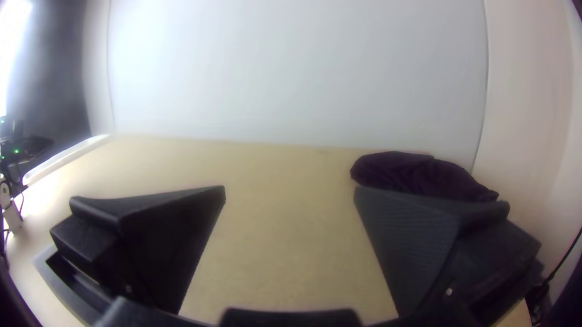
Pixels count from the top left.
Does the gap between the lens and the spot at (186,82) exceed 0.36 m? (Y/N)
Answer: Y
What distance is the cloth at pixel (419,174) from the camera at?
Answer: Approximately 30.3 cm.
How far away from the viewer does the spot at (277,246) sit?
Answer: 24.4 cm, roughly.
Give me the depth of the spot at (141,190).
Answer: Close to 35.2 cm.
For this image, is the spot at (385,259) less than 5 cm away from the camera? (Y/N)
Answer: N
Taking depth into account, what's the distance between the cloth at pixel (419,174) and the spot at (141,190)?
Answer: Roughly 54.3 cm.
